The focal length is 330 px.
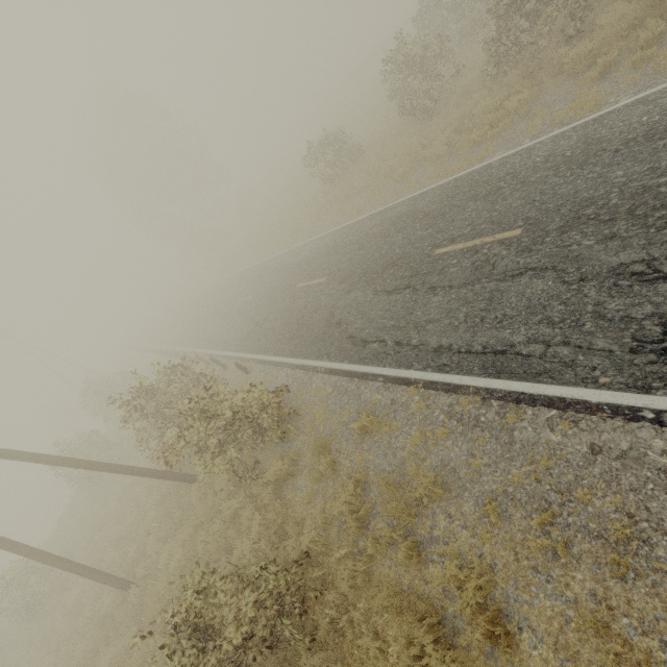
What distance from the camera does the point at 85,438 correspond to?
18359 mm

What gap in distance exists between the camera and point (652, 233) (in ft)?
17.3

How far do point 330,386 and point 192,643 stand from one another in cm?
578

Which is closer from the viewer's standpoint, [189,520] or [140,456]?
[189,520]

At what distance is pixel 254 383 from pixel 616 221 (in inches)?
444

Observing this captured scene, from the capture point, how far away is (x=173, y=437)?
26.7 ft

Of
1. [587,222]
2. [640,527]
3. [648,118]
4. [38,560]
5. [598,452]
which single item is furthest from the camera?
[38,560]

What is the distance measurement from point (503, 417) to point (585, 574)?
2177 millimetres

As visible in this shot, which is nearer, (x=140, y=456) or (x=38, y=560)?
(x=38, y=560)

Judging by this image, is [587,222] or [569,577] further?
[587,222]

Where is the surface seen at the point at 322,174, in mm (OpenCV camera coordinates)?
(-701, -10179, 21359)

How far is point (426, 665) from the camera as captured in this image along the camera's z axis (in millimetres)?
4484

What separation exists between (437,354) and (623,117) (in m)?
6.55

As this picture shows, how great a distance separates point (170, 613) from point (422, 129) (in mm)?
18638

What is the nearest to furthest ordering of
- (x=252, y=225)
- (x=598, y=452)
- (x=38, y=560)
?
(x=598, y=452) < (x=38, y=560) < (x=252, y=225)

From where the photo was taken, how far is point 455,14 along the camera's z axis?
691 inches

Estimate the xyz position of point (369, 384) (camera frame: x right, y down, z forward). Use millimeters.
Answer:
(892, 1254, 8273)

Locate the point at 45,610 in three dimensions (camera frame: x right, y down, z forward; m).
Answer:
(-12.74, 12.23, 14.74)

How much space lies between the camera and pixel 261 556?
7.21 metres

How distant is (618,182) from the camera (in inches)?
246

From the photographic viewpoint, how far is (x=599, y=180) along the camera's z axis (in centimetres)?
658

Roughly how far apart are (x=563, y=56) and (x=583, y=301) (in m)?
10.2

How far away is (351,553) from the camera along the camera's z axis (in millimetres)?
6141
